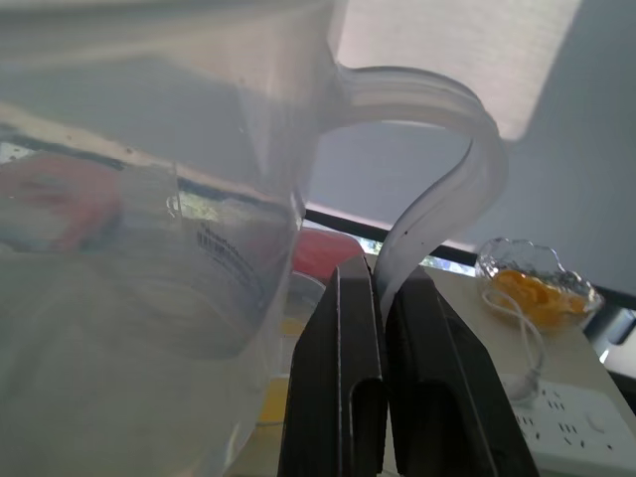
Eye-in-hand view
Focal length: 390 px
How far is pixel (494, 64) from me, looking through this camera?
24.4 inches
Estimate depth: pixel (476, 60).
24.5 inches
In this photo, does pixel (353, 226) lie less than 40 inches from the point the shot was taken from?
Yes
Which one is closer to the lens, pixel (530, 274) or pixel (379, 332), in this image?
Pixel (379, 332)
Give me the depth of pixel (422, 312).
2.7 inches
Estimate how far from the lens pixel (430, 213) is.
2.9 inches
